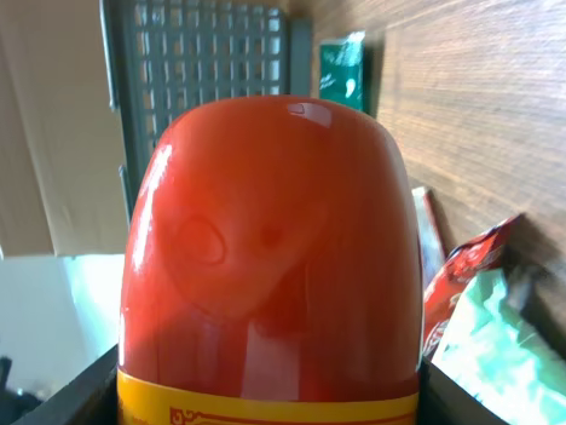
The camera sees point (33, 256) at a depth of 107.6 centimeters.
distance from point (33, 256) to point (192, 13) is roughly 90.1 centimeters
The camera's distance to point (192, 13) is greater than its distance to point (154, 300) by 45.0 centimeters.
